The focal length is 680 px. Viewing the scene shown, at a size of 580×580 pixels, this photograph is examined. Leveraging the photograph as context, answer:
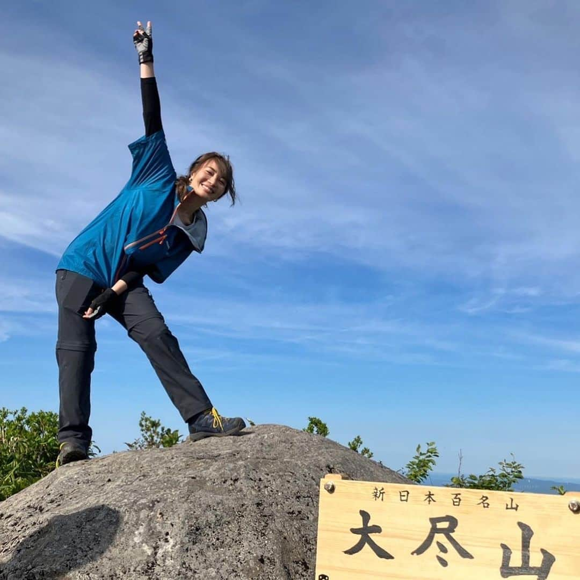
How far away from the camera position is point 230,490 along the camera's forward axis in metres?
4.55

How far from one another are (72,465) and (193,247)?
2142 millimetres

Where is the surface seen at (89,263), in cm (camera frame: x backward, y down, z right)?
(-586, -22, -173)

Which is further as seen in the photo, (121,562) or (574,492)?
(121,562)

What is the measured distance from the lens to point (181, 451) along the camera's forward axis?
527 cm

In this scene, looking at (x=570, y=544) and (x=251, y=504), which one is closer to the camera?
(x=570, y=544)

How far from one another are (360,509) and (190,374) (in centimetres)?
253

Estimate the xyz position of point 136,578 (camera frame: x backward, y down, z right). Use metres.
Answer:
(-3.97, 1.68, -0.89)

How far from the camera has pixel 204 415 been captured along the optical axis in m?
5.66

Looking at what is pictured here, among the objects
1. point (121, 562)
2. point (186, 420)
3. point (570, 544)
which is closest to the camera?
point (570, 544)

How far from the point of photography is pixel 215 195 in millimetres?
6090

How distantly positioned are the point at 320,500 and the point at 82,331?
3.02m

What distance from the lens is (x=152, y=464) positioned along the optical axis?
5.06m

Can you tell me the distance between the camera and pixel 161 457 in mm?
5191

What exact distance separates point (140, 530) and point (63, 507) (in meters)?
0.77

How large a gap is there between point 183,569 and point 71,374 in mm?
2318

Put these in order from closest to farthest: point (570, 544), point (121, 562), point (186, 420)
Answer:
point (570, 544), point (121, 562), point (186, 420)

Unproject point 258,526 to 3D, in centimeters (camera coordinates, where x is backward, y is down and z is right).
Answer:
(-431, 149, -20)

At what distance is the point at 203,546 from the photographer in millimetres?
4117

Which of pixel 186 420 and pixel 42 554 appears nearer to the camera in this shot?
pixel 42 554

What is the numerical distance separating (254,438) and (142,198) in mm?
2293

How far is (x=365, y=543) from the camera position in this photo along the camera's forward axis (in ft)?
11.4

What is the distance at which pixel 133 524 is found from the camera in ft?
14.0
